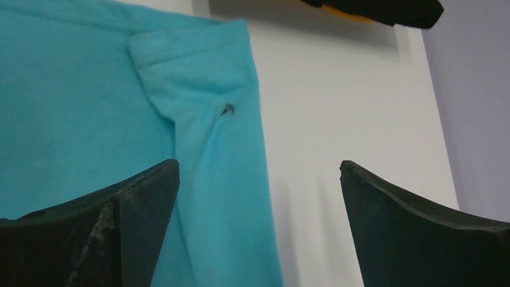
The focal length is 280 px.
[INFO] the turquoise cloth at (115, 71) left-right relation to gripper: left
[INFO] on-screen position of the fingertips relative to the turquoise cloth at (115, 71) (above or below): below
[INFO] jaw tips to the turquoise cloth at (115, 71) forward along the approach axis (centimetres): 5.8
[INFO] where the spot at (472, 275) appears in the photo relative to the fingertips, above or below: below
